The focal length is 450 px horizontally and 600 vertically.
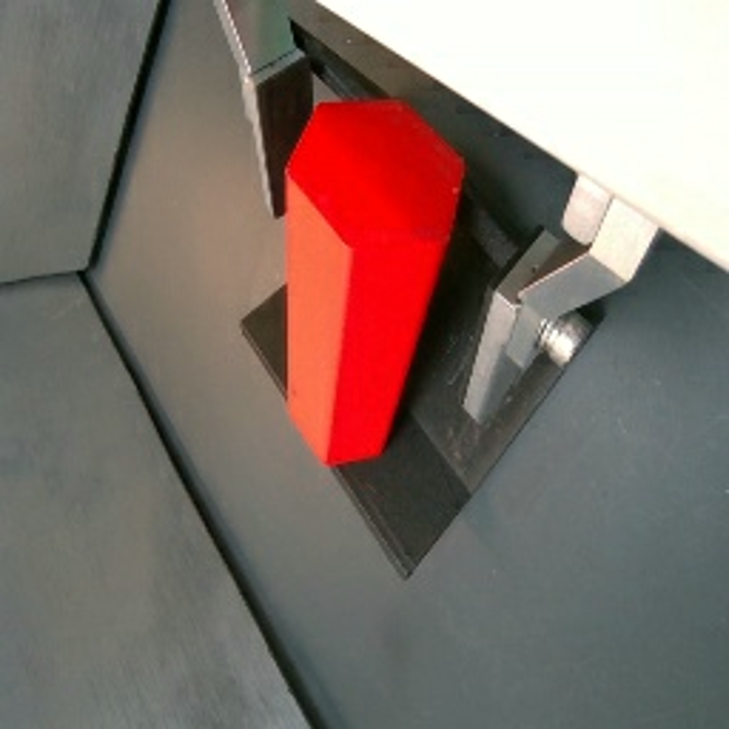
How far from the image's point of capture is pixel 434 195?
11.8cm

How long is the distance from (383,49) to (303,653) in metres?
0.253

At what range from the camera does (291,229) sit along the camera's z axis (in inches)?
5.01

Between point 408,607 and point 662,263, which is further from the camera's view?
point 408,607

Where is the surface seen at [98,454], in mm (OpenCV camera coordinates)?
(-180, 47, 308)

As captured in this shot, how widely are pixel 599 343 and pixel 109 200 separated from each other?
1.115 ft

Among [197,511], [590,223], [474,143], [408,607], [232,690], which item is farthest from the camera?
[197,511]

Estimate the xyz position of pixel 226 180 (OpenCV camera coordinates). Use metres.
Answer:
(-0.079, -0.084, 0.268)

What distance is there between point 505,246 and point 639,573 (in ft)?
0.378

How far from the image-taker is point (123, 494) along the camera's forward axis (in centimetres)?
29.8

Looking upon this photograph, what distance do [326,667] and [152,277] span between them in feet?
0.747

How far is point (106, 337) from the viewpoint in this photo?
340mm

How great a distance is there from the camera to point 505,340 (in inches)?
4.68

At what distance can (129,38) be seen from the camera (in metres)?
0.284

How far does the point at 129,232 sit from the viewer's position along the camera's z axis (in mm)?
326

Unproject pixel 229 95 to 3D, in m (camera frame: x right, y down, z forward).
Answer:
(-0.075, -0.120, 0.262)

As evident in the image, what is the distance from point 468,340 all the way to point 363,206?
9.3cm

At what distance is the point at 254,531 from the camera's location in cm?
28.0

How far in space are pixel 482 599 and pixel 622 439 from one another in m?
0.081

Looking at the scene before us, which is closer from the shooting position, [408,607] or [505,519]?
[505,519]

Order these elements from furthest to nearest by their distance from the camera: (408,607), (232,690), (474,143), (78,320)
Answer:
(78,320), (232,690), (408,607), (474,143)

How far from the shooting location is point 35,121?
0.302m

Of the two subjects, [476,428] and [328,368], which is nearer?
[328,368]
